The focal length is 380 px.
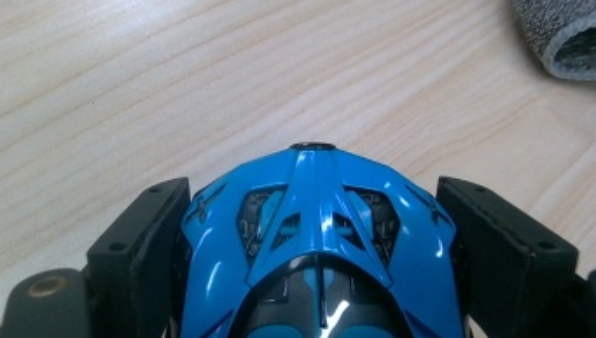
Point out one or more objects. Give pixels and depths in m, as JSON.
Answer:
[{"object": "car", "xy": [317, 258], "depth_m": 0.071}]

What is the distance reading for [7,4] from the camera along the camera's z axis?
13.9 cm

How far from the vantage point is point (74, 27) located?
141mm

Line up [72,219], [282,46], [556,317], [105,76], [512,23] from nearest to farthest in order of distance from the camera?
[556,317], [72,219], [105,76], [282,46], [512,23]

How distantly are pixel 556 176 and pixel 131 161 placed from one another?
0.525ft

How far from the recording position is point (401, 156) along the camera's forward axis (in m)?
0.14

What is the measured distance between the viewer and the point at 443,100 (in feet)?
0.52

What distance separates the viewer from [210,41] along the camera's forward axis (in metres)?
0.15

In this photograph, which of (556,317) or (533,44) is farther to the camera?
(533,44)

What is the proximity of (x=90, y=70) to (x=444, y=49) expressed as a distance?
0.480ft

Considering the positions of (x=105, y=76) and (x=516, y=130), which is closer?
(x=105, y=76)

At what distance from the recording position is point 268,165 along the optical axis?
0.272 feet

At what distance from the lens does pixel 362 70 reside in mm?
158

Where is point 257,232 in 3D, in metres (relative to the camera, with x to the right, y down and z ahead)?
(-0.008, 0.012, 0.074)

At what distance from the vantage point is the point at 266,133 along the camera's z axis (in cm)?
13.7

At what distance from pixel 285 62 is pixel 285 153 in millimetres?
78

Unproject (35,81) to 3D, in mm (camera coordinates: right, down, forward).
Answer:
(-93, -31, 128)
